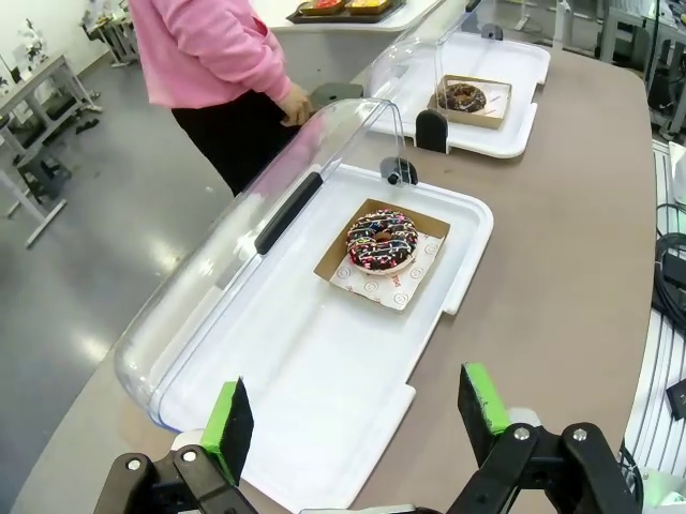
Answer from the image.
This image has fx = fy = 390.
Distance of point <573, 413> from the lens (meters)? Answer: 0.358 m.
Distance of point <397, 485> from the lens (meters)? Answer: 0.359 m.
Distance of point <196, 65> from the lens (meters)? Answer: 0.699 m.
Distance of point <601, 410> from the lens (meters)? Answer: 0.350 m.
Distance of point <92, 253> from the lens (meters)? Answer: 2.118 m.
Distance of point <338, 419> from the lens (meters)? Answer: 0.404 m.
